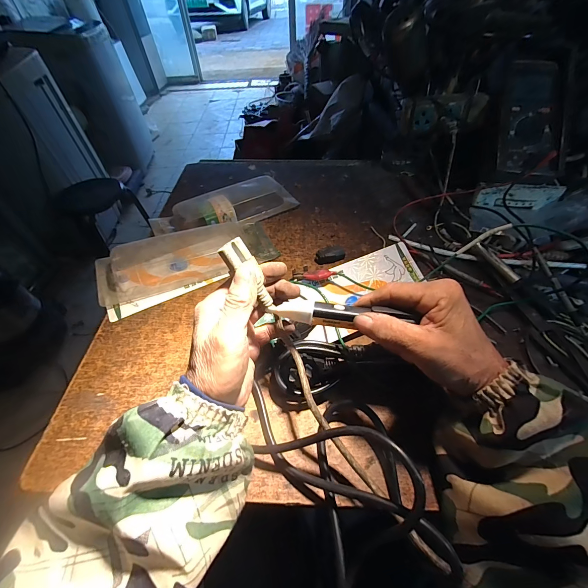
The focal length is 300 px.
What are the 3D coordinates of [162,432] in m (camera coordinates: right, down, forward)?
(-0.091, 0.096, 0.208)

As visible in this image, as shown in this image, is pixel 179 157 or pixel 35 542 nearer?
pixel 35 542

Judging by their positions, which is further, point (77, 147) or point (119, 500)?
point (77, 147)

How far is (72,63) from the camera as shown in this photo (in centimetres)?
157.7

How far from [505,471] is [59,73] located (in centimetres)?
224.9

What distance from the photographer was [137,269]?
17.40 inches

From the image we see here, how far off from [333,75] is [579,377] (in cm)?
227.5

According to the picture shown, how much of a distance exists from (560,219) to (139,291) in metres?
0.63

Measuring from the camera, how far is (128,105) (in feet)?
6.92

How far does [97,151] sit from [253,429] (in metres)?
2.10

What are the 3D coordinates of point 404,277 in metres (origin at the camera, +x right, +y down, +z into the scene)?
(0.147, -0.022, 0.400)

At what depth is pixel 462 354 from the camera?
231 millimetres

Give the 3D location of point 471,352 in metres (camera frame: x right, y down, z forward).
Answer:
(0.137, 0.045, 0.232)

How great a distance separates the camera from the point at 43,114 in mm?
1355

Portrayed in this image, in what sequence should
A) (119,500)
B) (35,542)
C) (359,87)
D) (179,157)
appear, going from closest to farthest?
1. (119,500)
2. (35,542)
3. (359,87)
4. (179,157)

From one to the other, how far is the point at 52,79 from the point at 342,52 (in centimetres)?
158.8

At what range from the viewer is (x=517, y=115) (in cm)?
47.6

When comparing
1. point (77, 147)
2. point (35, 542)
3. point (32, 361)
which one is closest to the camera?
point (35, 542)

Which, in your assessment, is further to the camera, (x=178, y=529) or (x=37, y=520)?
(x=37, y=520)

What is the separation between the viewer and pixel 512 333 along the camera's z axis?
375 millimetres

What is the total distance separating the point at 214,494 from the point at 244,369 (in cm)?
9.6

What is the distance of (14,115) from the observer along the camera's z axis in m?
1.22

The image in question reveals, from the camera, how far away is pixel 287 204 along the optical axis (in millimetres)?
538
